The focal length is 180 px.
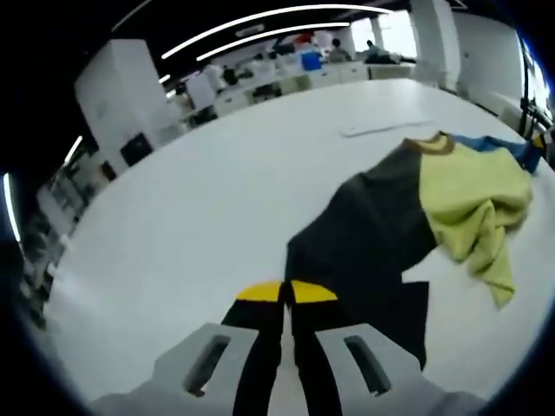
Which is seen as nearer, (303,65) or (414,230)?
(414,230)

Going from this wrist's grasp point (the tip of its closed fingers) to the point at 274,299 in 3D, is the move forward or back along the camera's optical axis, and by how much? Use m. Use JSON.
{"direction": "back", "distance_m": 0.039}

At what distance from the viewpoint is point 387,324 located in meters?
0.110

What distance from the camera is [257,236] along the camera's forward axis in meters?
0.231

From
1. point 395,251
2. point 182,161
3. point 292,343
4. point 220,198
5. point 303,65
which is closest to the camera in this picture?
point 292,343

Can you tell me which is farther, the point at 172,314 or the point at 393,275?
the point at 172,314

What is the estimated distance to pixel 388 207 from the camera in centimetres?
19.4

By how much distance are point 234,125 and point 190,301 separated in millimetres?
674

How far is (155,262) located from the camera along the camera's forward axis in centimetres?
24.6

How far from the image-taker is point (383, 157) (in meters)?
0.272

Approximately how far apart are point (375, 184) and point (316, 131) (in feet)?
0.786

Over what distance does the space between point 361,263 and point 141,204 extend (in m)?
0.586

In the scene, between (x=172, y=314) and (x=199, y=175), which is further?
(x=199, y=175)

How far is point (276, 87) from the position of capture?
3.644 meters

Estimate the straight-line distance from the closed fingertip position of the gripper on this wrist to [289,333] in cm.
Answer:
6.3

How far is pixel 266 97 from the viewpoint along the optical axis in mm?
3862

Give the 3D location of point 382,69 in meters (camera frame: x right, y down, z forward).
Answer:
(1.349, -1.848, 1.743)

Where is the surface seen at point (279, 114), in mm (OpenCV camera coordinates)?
(-17, -320, 602)

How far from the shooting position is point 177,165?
0.553 metres

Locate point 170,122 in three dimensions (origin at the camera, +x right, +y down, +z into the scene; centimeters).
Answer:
(-149.5, -107.4, 190.1)

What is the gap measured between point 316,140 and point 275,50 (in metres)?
5.861

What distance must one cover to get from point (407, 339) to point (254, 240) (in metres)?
0.202

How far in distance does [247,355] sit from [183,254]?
24.4 cm

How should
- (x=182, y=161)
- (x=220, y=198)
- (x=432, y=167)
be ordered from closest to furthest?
(x=432, y=167), (x=220, y=198), (x=182, y=161)

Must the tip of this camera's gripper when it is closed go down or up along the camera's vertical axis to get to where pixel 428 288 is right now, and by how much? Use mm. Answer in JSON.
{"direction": "down", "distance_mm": 27}

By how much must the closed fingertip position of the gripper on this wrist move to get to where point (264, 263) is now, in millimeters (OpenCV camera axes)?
(-19, 16, 73)

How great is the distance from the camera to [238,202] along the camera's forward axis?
0.959ft
